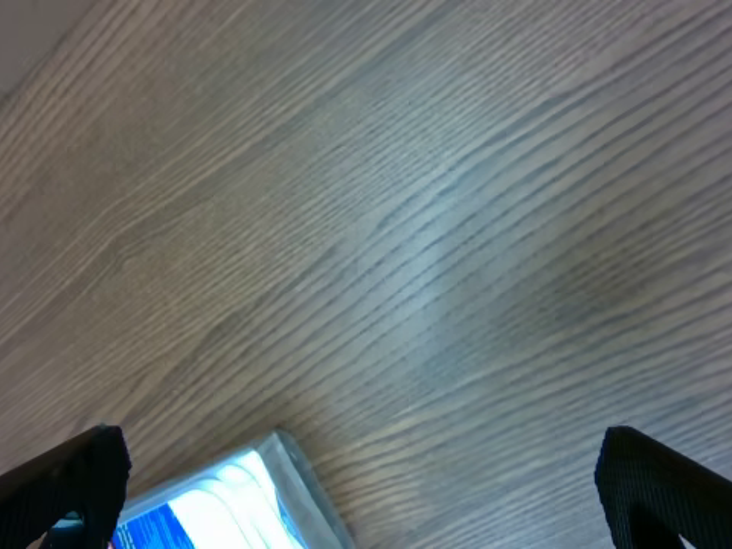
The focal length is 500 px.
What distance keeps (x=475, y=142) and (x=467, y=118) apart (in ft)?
0.051

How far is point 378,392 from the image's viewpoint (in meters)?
0.339

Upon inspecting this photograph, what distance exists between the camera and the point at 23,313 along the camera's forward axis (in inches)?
16.40

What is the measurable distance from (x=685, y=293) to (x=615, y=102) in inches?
4.55

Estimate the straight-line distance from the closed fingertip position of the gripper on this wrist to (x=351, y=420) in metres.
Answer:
0.261

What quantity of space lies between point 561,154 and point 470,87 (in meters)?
0.068

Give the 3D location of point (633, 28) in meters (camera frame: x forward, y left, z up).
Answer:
(0.275, -0.149, 0.137)

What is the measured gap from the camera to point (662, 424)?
0.966 feet

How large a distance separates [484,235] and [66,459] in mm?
268

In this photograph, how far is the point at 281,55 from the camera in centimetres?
33.0

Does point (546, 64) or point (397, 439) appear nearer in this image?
point (546, 64)

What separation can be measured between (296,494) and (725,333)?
278 millimetres

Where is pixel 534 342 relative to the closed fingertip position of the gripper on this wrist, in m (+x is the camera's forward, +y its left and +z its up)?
(0.213, -0.106, -0.008)

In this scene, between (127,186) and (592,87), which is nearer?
(592,87)

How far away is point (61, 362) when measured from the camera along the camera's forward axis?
41.2cm

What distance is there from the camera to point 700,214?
277mm

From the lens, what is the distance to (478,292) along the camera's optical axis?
0.314 metres

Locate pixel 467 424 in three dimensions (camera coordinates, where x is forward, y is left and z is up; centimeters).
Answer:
(32.5, -6.6, -9.8)

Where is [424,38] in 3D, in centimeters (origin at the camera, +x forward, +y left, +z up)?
(30.4, -3.6, 14.5)

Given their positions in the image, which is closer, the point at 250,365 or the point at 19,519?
the point at 19,519

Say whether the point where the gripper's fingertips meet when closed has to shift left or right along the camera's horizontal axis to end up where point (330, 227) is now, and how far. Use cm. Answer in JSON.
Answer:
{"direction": "left", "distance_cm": 2.2}

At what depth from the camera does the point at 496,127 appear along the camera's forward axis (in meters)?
0.300

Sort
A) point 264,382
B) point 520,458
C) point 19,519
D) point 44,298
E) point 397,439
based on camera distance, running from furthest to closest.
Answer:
point 44,298 → point 264,382 → point 397,439 → point 520,458 → point 19,519

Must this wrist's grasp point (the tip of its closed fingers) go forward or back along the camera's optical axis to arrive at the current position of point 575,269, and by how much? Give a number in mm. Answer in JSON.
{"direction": "forward", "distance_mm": 202}

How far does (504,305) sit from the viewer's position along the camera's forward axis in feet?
1.020

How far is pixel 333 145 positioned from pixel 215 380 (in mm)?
195

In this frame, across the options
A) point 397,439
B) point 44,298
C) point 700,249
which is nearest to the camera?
point 700,249
